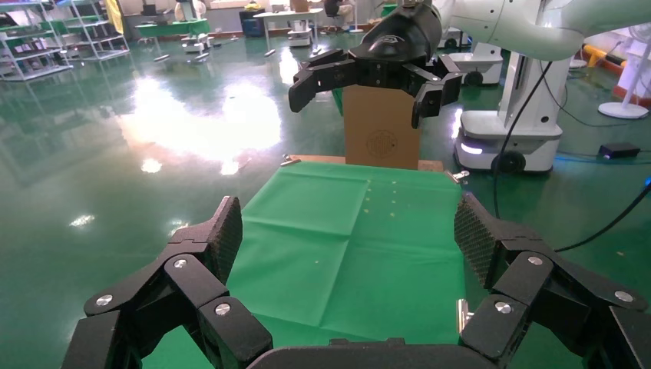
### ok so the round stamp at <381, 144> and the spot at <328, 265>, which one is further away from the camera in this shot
the round stamp at <381, 144>

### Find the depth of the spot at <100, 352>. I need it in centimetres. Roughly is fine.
~8 cm

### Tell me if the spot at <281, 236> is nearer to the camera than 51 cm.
no

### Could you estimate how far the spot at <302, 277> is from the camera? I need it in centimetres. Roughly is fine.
~71 cm

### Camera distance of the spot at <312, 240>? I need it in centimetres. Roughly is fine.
~81 cm

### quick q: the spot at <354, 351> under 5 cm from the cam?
no

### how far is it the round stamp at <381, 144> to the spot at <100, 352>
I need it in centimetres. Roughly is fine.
~165 cm

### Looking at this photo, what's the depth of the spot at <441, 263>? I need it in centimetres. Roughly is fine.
~75 cm

